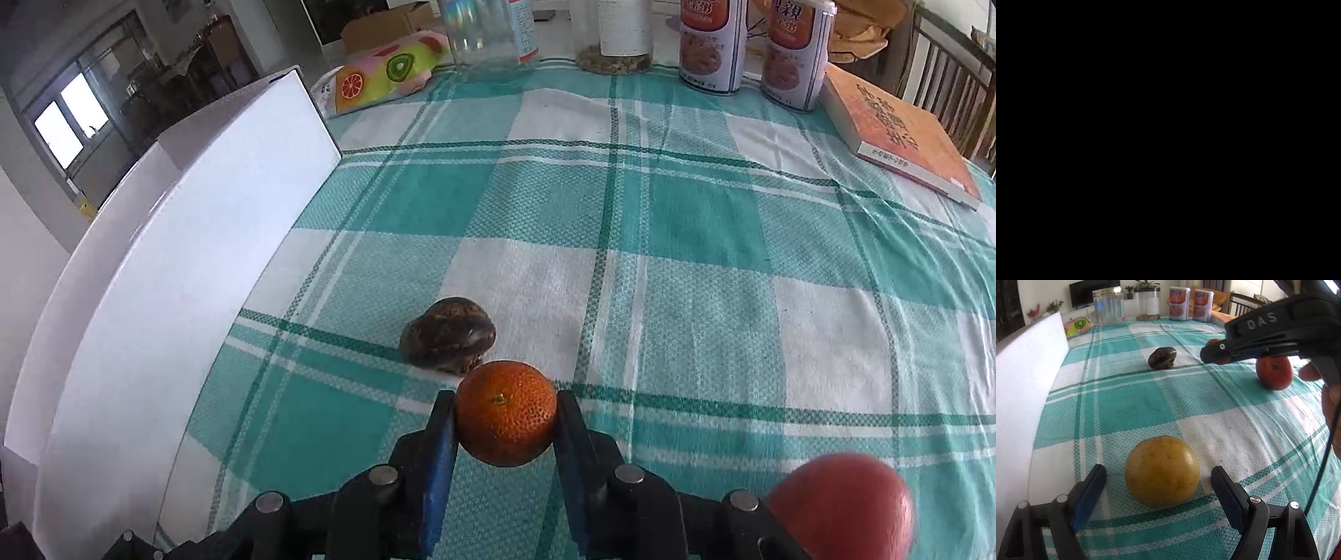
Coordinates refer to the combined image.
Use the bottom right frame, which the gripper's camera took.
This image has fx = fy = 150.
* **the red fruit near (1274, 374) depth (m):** 0.177
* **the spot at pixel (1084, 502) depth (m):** 0.066
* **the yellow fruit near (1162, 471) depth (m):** 0.075
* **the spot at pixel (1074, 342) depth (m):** 0.292
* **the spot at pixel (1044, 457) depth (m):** 0.109
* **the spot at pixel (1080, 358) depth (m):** 0.232
